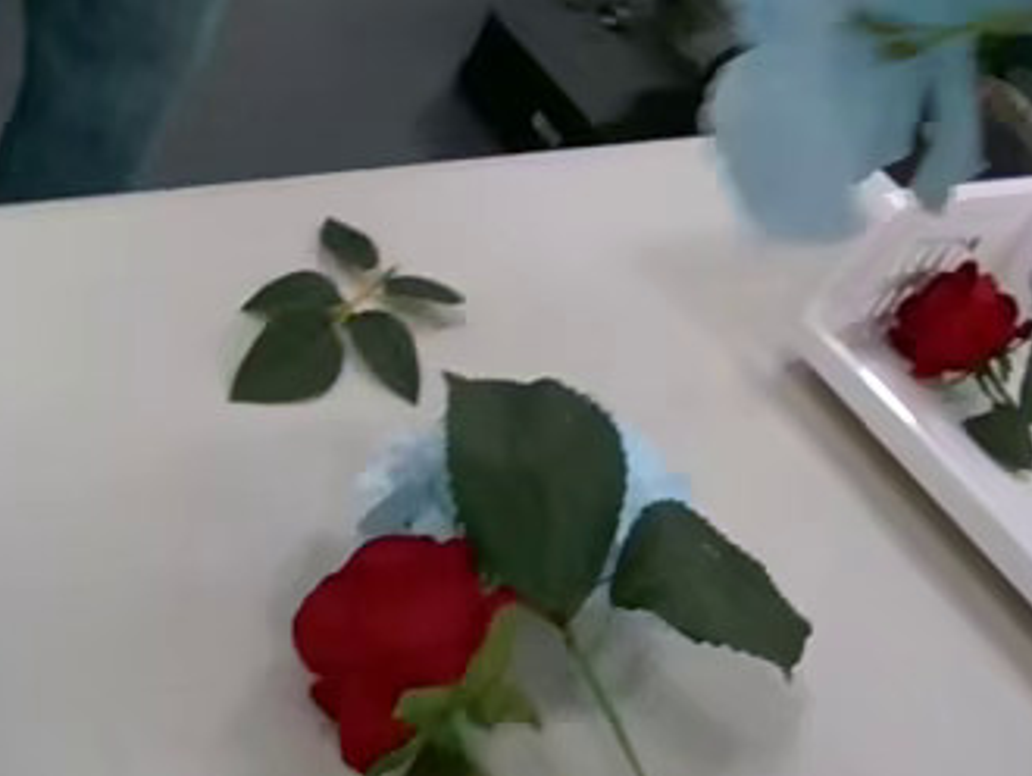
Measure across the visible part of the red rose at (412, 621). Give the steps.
Physical size ≈ 7.3 cm
Opposite edges: (319, 702), (475, 567)
Size in the image = √((475 − 319)² + (702 − 567)²) = 206 px
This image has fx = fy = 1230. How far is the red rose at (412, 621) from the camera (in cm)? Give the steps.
Distance = focal length × physical size ÷ size in the image = 1230 × 7.3 ÷ 206 = 43.6 cm
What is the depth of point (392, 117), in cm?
238.9
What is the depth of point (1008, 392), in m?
0.835
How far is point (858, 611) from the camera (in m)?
0.634
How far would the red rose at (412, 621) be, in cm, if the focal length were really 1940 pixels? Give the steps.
Distance = focal length × physical size ÷ size in the image = 1940 × 7.3 ÷ 206 = 68.7 cm
